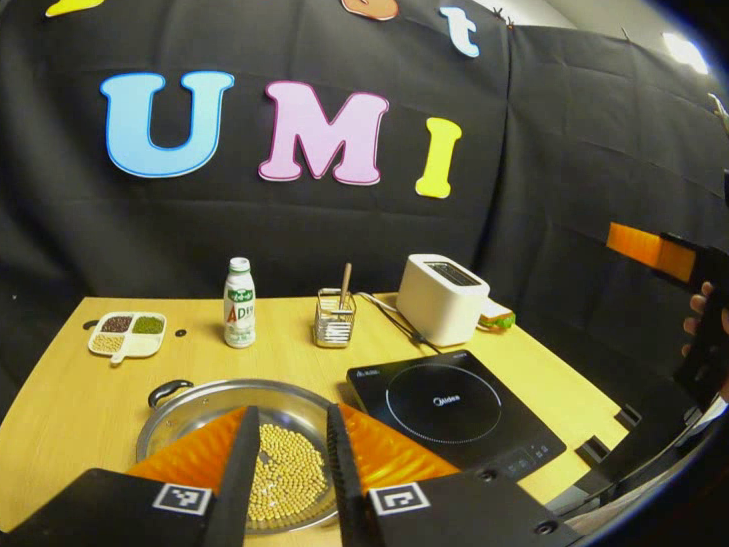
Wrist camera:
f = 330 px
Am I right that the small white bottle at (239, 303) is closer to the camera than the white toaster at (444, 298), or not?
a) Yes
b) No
a
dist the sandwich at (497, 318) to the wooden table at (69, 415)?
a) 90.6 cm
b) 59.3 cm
a
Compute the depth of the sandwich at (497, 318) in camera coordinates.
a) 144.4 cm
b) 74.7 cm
b
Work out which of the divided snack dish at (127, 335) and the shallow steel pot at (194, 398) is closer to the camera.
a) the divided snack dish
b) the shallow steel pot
b
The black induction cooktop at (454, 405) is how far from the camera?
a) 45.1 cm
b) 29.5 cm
a
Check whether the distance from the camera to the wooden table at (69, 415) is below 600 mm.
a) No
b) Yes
b
